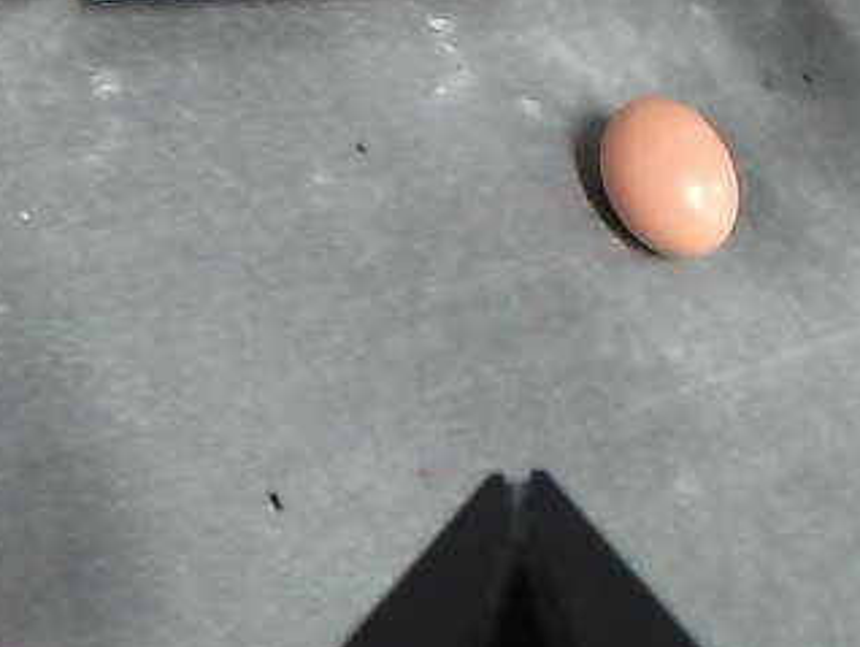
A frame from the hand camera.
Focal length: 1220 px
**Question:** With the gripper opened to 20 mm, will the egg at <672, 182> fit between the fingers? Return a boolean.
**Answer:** False

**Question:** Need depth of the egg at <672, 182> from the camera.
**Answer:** The camera is 16.2 in from the egg at <672, 182>.

